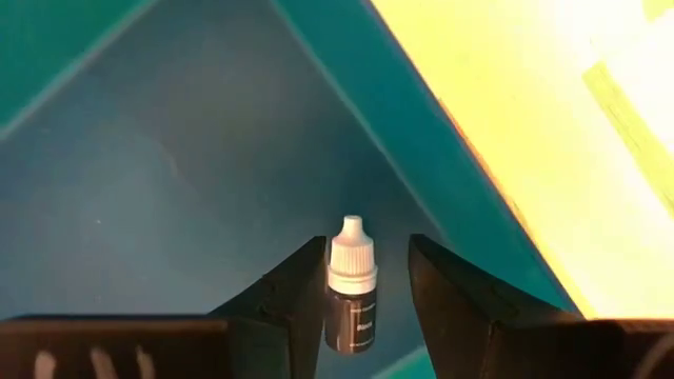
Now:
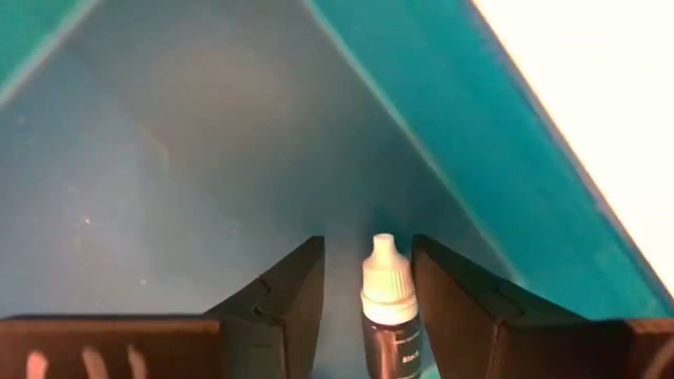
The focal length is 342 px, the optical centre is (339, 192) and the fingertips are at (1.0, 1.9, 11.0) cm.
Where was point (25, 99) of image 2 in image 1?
[47, 114]
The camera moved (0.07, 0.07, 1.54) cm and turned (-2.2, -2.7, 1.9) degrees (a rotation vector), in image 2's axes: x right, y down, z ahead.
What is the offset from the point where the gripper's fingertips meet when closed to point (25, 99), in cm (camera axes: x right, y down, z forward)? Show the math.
In image 1: (47, 114)
Lens distortion: small
Without the rotation = (47, 114) rotated by (2.2, 2.7, -1.9) degrees = (69, 113)
Disparity in x = 69 - 25 = 44 px
Pixels from centre = 69 - 339 = -270 px
Depth = (focal length * move right - pixels from centre * move ahead) / disparity = (342 * 0.07 - (-270) * 1.54) / 44 = (23.94 - (-415.8)) / 44 = 439.74 / 44 = 10.0 cm
Right of the camera = (x - centre x) * depth / focal length = (25 - 339) * 10.0 / 342 = -9.2 cm
Down from the camera = (y - centre y) * depth / focal length = (99 - 192) * 10.0 / 342 = -2.7 cm
Offset = (right, down, depth) - fingertips = (-9.2, -2.7, 10.0) - (1.0, 1.9, 11.0) = (-10.2, -4.6, -1.0) cm
If I closed now, would that point be between the fingertips? no
